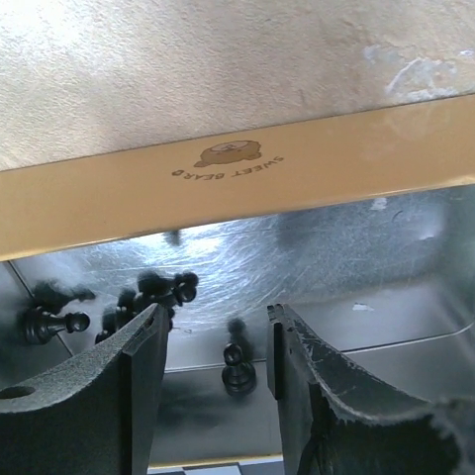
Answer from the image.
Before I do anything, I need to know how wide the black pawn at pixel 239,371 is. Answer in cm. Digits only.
1.4

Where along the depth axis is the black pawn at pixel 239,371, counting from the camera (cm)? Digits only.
19.1

